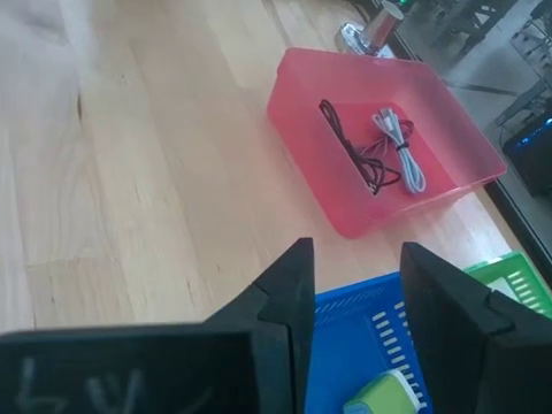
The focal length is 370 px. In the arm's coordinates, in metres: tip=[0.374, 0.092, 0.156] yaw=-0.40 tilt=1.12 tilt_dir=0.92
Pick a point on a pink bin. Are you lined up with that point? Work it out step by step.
Pink bin: at (366, 84)
Where the gripper would land if lowered vertically: (216, 395)
Gap right in the image ≈ 0.106 m
Gap up in the image ≈ 0.361 m
Image right, in the arm's axes = (cos(yaw), sin(yaw)) = (cos(-0.40), sin(-0.40)) = (0.921, -0.389)
Image up, in the arm's axes = (-sin(yaw), cos(yaw)) = (0.389, 0.921)
Move = gap right * image right + gap up * image up = 0.106 * (0.921, -0.389) + 0.361 * (0.389, 0.921) = (0.238, 0.291) m
New position = tip + move = (0.374, 0.092) + (0.238, 0.291) = (0.612, 0.383) m
Distance to move = sqrt(0.238^2 + 0.291^2) = 0.376 m
Lined up (within 0.02 m)? 0.376 >= 0.02, so no
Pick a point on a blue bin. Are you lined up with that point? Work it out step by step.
Blue bin: at (362, 344)
Where the gripper would land if lowered vertically: (216, 395)
Gap right in the image ≈ 0.106 m
Gap up in the image ≈ 0.049 m
Image right, in the arm's axes = (cos(yaw), sin(yaw)) = (cos(-0.40), sin(-0.40)) = (0.921, -0.389)
Image up, in the arm's axes = (-sin(yaw), cos(yaw)) = (0.389, 0.921)
Move = gap right * image right + gap up * image up = 0.106 * (0.921, -0.389) + 0.049 * (0.389, 0.921) = (0.117, 0.004) m
New position = tip + move = (0.374, 0.092) + (0.117, 0.004) = (0.491, 0.096) m
Distance to move = sqrt(0.117^2 + 0.004^2) = 0.117 m
Lined up (within 0.02 m)? 0.117 >= 0.02, so no
